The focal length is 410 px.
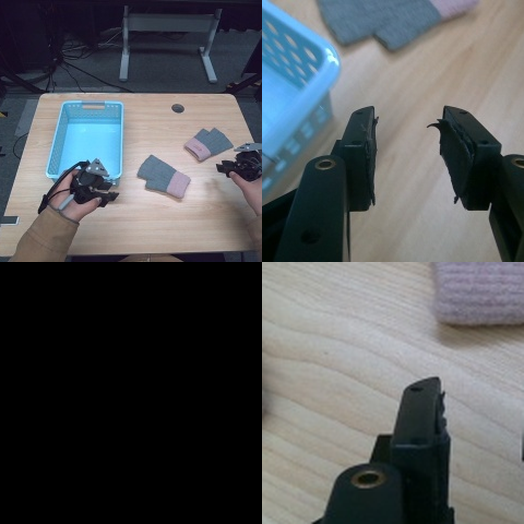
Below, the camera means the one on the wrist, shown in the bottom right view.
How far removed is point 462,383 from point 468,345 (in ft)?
0.059

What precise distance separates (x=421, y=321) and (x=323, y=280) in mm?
54

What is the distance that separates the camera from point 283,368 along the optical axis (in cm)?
18.4

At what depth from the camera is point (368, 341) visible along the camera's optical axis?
182mm

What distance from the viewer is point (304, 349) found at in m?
0.186

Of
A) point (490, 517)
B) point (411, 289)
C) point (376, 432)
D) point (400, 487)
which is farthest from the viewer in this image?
point (411, 289)

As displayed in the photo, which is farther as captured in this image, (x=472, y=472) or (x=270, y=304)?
(x=270, y=304)

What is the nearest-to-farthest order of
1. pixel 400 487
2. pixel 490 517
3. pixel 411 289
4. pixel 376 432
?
1. pixel 400 487
2. pixel 490 517
3. pixel 376 432
4. pixel 411 289

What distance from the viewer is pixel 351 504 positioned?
6.7 centimetres

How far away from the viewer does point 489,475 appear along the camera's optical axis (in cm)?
15.1

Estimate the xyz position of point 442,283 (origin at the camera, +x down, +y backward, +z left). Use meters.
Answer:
(-0.045, -0.168, -0.021)

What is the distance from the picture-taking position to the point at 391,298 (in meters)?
0.190

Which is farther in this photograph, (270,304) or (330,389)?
(270,304)

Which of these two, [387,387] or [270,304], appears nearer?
[387,387]

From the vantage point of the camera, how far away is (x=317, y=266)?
204 millimetres

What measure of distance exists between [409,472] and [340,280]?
0.143m

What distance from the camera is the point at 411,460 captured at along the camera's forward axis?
0.076 meters

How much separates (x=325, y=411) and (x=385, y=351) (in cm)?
3.6

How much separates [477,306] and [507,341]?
0.81 inches

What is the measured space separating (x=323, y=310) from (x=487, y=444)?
9.7 cm

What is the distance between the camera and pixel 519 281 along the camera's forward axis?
0.536 feet

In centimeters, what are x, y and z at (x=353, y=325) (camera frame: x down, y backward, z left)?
(-3.1, -18.7, 1.7)

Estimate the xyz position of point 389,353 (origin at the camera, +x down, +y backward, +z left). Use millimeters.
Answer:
(-17, -179, 1)
